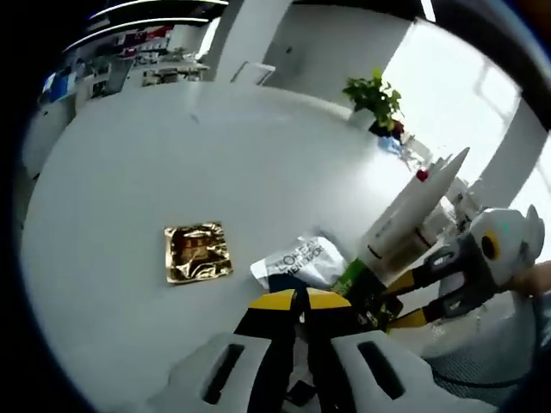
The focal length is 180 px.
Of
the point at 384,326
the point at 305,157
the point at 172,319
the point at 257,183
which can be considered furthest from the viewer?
the point at 305,157

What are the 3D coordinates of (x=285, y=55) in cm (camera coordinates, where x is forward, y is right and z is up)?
(208.0, -12.6, 245.8)

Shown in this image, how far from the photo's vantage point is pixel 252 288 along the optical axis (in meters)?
0.151

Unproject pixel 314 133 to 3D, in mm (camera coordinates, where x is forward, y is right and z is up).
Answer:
(501, 63, 230)

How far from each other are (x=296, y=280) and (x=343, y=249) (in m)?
0.081

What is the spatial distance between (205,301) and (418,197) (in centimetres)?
20.8

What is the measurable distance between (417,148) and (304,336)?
2242 millimetres

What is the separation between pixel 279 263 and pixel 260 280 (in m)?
0.027

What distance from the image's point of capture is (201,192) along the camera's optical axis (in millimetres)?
205

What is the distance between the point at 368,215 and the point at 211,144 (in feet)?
0.983

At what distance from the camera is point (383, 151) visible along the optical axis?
2.358 feet

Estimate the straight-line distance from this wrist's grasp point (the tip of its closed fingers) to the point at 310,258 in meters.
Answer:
0.073

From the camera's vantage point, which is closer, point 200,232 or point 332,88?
point 200,232

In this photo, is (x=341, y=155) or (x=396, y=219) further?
(x=341, y=155)

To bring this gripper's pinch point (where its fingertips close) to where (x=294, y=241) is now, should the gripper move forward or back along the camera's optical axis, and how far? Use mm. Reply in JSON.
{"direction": "forward", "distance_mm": 80}

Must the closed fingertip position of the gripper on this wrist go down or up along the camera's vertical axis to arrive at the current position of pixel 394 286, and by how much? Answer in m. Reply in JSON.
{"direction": "down", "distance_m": 0.035}

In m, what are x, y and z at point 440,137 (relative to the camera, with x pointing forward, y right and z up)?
(1.455, 1.690, 0.859)

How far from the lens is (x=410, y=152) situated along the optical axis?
0.868m

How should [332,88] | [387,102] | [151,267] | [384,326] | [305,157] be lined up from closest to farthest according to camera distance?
1. [151,267]
2. [384,326]
3. [305,157]
4. [387,102]
5. [332,88]

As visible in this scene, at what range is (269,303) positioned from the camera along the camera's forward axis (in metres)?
0.092

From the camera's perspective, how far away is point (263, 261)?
17.4 centimetres

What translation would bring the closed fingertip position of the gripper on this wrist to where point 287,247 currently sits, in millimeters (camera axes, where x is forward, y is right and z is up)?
(71, -3, 12)

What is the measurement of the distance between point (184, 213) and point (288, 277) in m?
0.131

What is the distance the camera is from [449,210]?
14.5 cm

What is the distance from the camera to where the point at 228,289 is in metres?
0.142

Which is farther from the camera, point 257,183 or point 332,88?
point 332,88

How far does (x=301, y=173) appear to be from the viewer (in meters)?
0.313
